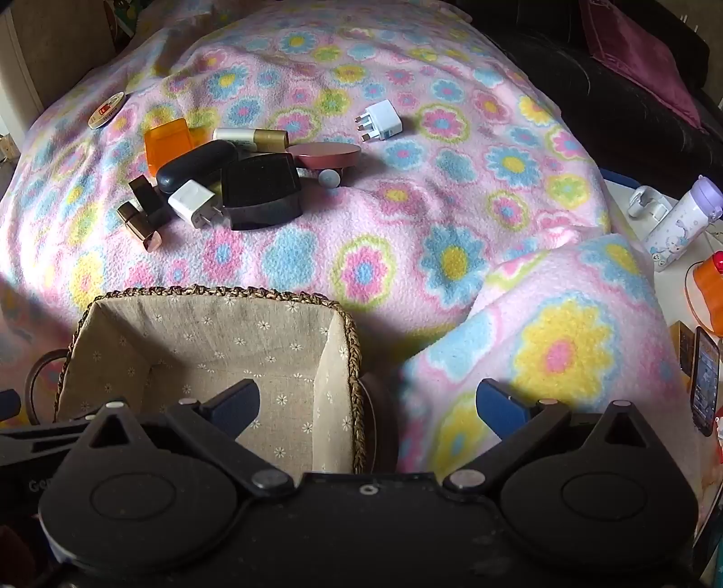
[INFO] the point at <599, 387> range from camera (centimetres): 10
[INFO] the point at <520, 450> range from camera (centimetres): 6
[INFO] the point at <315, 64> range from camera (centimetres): 41
